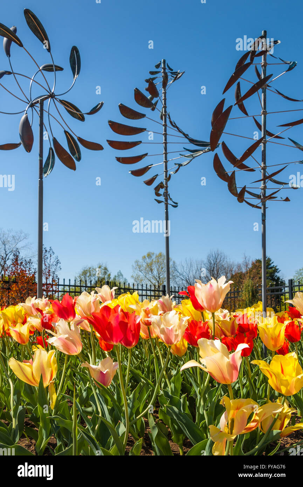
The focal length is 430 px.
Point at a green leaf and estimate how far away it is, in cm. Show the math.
Pixel: (159, 439)
Edge pixels: (148, 413), (166, 455)
Span in pixels = sqrt((166 - 148)**2 + (455 - 413)**2) = 46 px
True span ~ 11.4 cm
Depth = focal length * true span / span in pixels = 430 * 11.4 / 46 = 106.6 cm
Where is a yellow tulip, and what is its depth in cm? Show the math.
Pixel: (239, 420)
Edge pixels: (211, 439), (271, 403)
Span in pixels = sqrt((271 - 211)**2 + (439 - 403)**2) = 70 px
True span ~ 13.1 cm
Depth = focal length * true span / span in pixels = 430 * 13.1 / 70 = 80.5 cm
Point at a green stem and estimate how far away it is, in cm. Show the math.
Pixel: (124, 398)
Edge pixels: (117, 344), (124, 451)
Span in pixels = sqrt((124 - 117)**2 + (451 - 344)**2) = 107 px
True span ~ 23.3 cm
Depth = focal length * true span / span in pixels = 430 * 23.3 / 107 = 93.6 cm
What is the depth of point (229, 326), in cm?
140.4
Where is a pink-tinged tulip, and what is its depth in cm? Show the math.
Pixel: (218, 360)
Edge pixels: (199, 354), (239, 367)
Span in pixels = sqrt((239 - 199)**2 + (367 - 354)**2) = 42 px
True span ~ 8.2 cm
Depth = focal length * true span / span in pixels = 430 * 8.2 / 42 = 84.0 cm
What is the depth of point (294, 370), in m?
0.911
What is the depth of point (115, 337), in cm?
104.7
